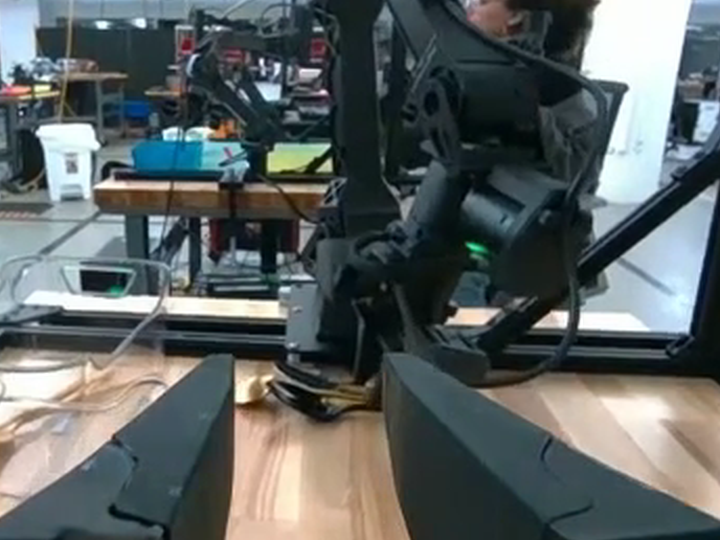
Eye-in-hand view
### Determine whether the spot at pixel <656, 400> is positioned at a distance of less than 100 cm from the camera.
yes

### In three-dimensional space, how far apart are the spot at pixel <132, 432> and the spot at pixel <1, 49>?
~560.2 cm

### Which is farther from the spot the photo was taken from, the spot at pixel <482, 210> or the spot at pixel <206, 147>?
the spot at pixel <206, 147>

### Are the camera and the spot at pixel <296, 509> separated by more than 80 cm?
no

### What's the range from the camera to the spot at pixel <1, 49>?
~470.8 cm

